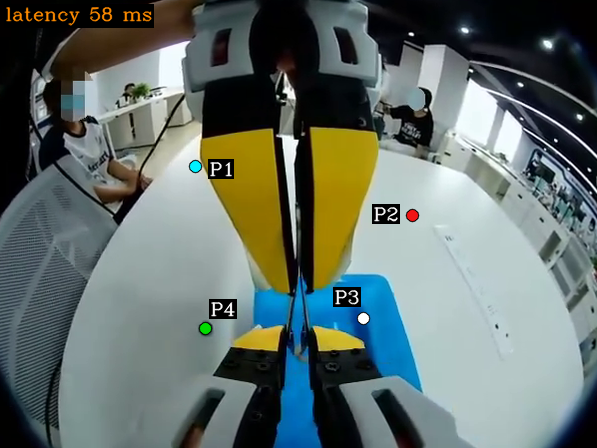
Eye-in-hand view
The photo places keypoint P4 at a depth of 17.3 centimeters.
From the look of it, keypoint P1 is 42.9 centimeters from the camera.
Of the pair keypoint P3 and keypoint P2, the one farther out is keypoint P2.
